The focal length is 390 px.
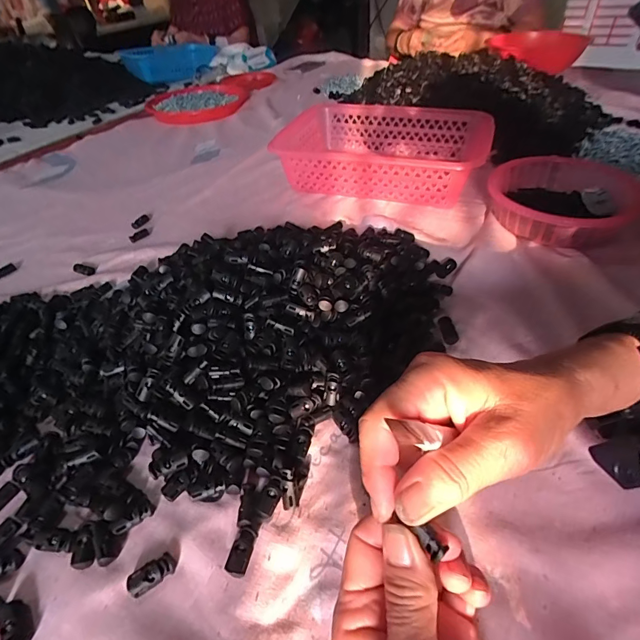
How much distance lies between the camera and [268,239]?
0.43m

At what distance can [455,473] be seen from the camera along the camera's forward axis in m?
0.18

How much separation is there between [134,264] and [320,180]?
28.4 cm

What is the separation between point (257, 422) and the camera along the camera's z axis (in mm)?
307

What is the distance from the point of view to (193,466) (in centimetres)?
29.4

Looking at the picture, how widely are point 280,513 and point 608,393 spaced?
219 millimetres

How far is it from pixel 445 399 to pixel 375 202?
1.432 feet

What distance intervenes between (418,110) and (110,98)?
2.759ft

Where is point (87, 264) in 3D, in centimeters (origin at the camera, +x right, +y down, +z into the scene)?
(-30.0, -7.1, 50.8)

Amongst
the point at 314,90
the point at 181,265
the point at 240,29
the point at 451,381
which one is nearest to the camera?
the point at 451,381

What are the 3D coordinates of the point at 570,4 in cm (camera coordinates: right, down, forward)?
(103.3, -130.2, 162.3)

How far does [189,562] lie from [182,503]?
0.132 ft

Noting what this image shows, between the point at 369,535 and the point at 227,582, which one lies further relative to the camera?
the point at 227,582

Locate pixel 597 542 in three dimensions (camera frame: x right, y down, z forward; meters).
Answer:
(0.174, 0.139, 0.246)

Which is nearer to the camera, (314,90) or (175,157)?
(175,157)

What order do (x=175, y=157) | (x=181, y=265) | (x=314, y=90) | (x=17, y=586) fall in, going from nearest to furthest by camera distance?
1. (x=17, y=586)
2. (x=181, y=265)
3. (x=175, y=157)
4. (x=314, y=90)

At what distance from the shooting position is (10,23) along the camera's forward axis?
1651 millimetres

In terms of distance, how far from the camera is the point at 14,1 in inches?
64.41

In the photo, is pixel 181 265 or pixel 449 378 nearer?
pixel 449 378

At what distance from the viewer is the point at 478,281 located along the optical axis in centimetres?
42.8

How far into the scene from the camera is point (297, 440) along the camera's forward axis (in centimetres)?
30.5

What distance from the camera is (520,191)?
21.68 inches

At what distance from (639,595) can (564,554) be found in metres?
0.04
